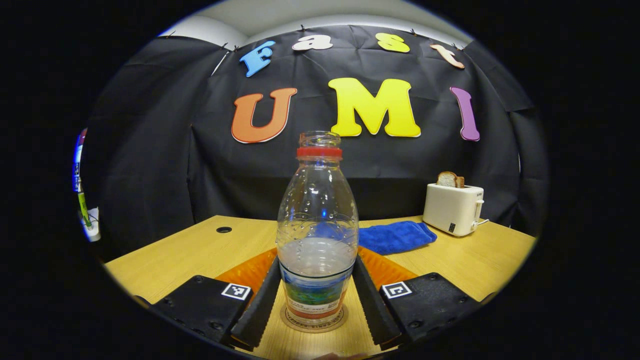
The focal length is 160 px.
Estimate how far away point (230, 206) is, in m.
0.58
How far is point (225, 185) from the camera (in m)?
0.56
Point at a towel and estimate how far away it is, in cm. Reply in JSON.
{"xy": [394, 238], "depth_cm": 33.4}
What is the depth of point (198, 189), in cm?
56.6
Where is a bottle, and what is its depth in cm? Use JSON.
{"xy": [316, 236], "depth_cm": 9.2}
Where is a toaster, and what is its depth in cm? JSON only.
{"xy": [452, 203], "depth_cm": 33.6}
